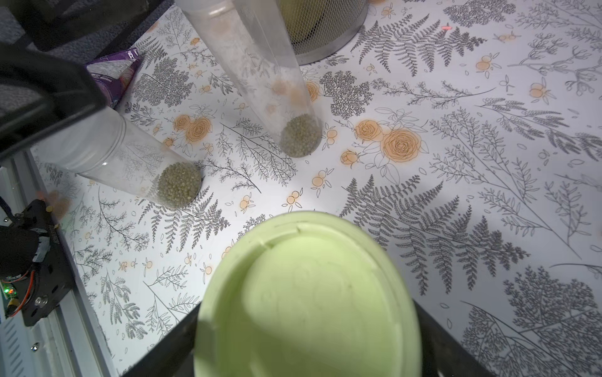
For an observer way out past the green lid and the short jar, facing the camera, which would be the background object, the short jar or the green lid? the green lid
If you tore the picture into two strips with a vertical tear separating the short jar from the green lid, which strip would the short jar be on, the right or left strip? left
In a list sorted by decreasing x-coordinate, would an object exactly at the image centre come after or before the short jar? before
